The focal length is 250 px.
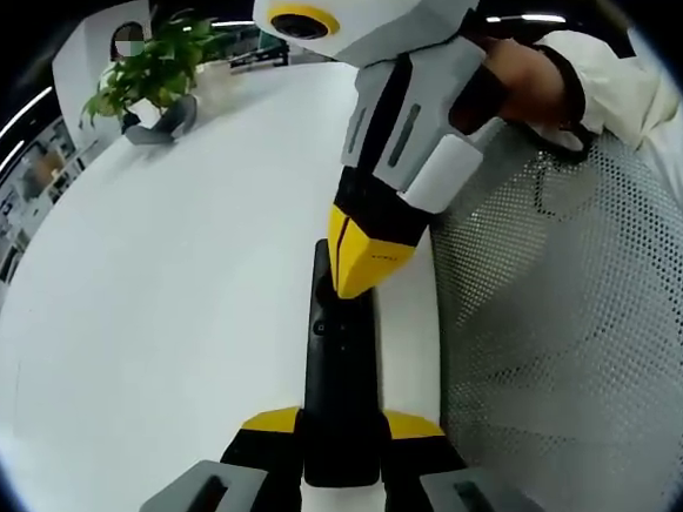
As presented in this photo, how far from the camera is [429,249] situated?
187 millimetres

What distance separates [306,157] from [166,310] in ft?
0.732

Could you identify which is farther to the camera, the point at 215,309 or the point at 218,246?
the point at 218,246

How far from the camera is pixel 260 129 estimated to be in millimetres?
360

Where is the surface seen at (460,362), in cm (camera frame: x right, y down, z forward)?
(7.3, 6.3, 12.9)

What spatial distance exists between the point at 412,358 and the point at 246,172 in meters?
0.263

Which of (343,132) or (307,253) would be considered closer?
(307,253)

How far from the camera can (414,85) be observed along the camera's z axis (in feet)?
0.238

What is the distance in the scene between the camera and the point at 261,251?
0.189 meters

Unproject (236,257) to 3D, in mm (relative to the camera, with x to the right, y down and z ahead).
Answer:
(-83, 0, 186)

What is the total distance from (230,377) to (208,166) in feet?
0.932

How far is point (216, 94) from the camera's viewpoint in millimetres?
436

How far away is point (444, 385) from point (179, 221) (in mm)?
279

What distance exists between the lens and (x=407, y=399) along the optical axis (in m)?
0.119

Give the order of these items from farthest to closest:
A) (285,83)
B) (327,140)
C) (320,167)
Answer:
(285,83)
(327,140)
(320,167)

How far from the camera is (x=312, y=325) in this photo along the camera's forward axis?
0.139 m

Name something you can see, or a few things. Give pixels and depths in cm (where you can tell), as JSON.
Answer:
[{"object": "black remote control", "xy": [340, 385], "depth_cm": 11.7}, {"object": "white sleeve", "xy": [616, 85]}]

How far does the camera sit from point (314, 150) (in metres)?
0.294
